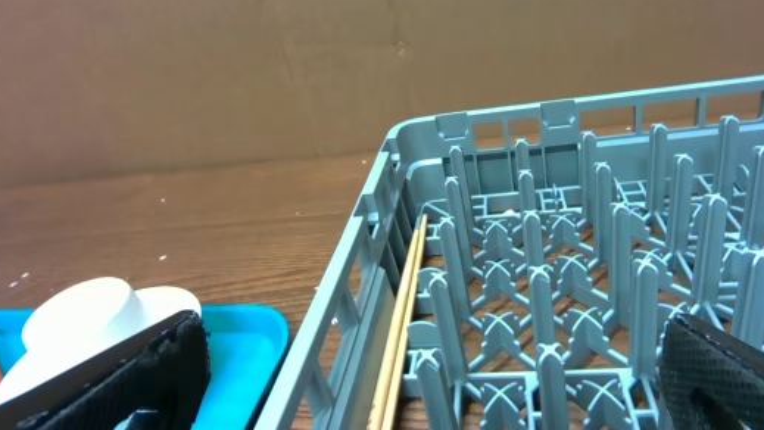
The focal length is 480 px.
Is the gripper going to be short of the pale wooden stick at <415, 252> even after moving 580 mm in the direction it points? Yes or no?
no
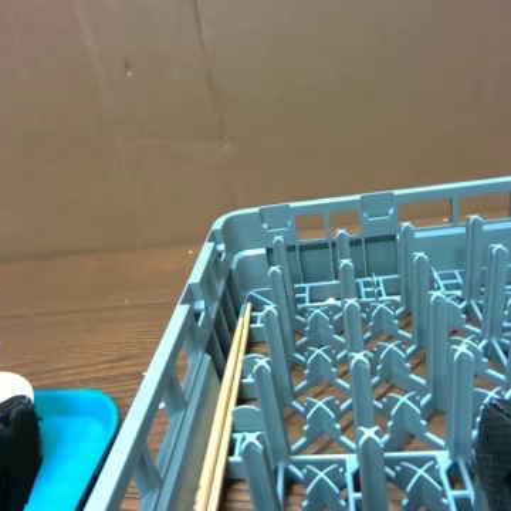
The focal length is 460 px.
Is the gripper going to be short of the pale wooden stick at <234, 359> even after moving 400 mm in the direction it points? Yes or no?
no
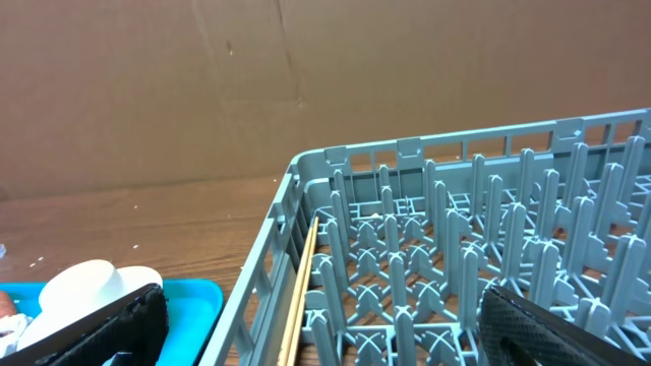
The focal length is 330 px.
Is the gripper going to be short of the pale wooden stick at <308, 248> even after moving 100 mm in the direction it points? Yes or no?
yes
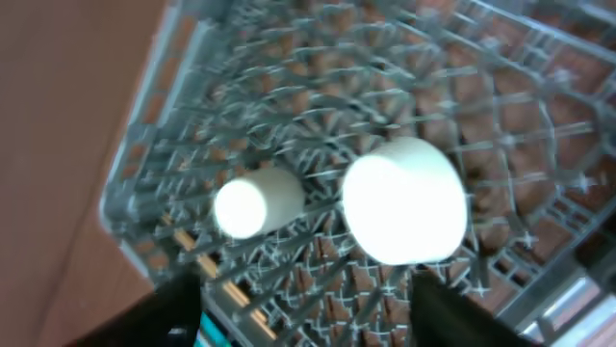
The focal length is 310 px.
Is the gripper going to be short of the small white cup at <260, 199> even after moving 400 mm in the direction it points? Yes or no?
no
